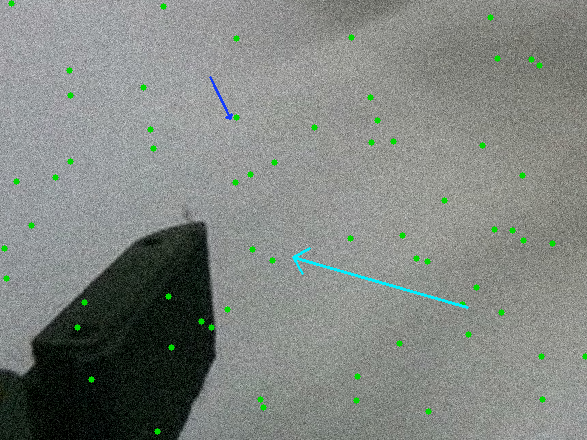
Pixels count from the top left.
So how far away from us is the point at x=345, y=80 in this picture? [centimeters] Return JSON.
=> {"estimate_cm": 23.8}
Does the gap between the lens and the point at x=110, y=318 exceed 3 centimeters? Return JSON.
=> {"estimate": true}
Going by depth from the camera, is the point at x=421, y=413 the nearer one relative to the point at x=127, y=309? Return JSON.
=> {"estimate": false}
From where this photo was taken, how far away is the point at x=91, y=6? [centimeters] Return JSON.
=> {"estimate_cm": 26.1}
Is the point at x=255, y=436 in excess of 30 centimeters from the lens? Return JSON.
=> {"estimate": false}
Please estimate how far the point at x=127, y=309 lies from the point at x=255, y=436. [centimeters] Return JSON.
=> {"estimate_cm": 9.4}
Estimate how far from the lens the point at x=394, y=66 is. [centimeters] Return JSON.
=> {"estimate_cm": 24.3}
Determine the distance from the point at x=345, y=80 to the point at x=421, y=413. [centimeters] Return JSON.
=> {"estimate_cm": 13.5}
